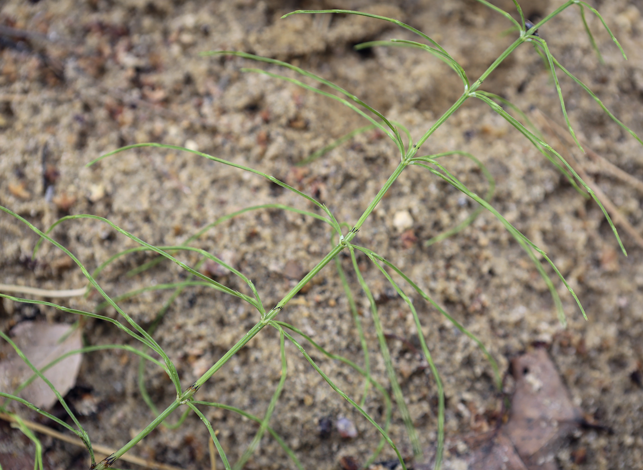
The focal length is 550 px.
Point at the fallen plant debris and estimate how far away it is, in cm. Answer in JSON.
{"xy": [523, 423], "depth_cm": 19.0}
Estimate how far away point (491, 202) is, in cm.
20.8
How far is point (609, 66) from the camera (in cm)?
23.0
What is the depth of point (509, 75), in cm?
22.4
